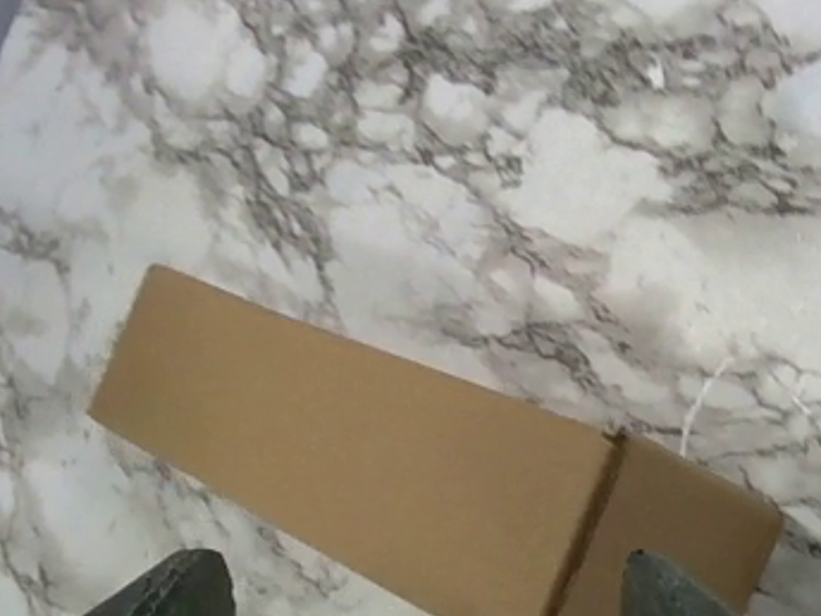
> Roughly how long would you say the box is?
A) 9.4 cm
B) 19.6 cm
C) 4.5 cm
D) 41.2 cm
B
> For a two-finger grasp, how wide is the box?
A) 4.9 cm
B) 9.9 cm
A
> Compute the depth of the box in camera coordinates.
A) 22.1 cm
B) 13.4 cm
A
